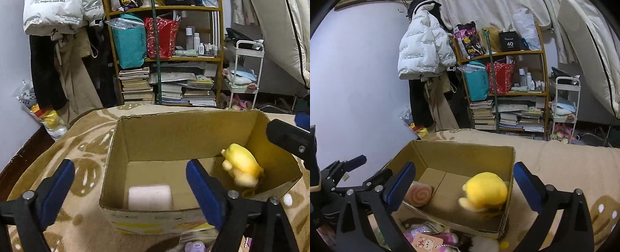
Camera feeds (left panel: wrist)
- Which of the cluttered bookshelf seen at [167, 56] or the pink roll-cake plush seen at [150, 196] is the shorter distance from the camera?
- The nearer one is the pink roll-cake plush.
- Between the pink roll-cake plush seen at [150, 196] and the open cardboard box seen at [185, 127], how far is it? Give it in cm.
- Just about 12.5 cm.
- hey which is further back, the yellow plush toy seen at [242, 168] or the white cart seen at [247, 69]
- The white cart is further.
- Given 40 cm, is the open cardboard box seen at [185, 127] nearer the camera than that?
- yes
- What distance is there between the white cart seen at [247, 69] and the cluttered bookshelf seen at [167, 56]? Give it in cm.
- About 56.0 cm apart.
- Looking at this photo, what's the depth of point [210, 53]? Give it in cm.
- I'd say 95.0 cm.
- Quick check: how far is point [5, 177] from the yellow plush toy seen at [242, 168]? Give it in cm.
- Estimated: 117.7 cm.
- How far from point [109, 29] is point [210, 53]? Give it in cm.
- Just about 65.5 cm.
